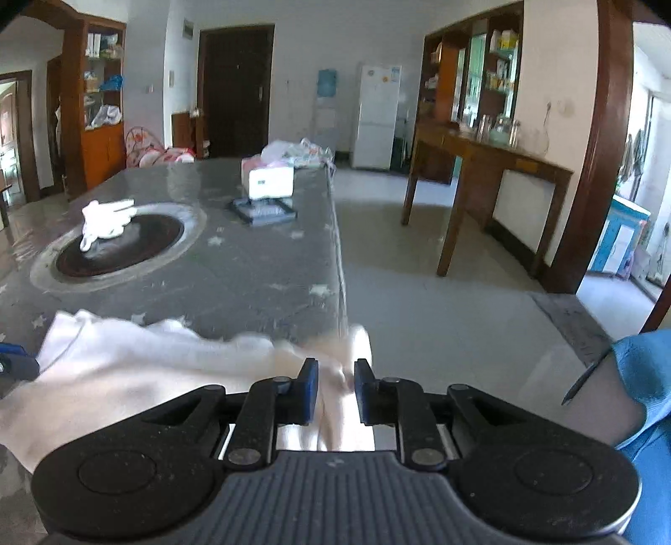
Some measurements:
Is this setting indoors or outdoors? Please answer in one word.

Indoors

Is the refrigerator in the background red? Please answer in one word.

No

How far is the point at column 226, row 142 from the white garment at column 146, row 360 (metres)? Roughly is fine.

Straight line: 4.5m.

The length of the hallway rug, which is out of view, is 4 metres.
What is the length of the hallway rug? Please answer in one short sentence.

The hallway rug is 4 metres long.

In this image, which is closer: the point at column 468, row 245 or the point at column 106, row 264?

The point at column 106, row 264 is in front.

Depth to the white garment at column 146, row 360, please. (in metres) Roughly is fine.

0.2m from the camera.

Report the depth value at the point at column 241, row 145. (in metres) Roughly is fine.

I'd say 3.9m.

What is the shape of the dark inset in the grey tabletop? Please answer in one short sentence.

The dark inset is round.

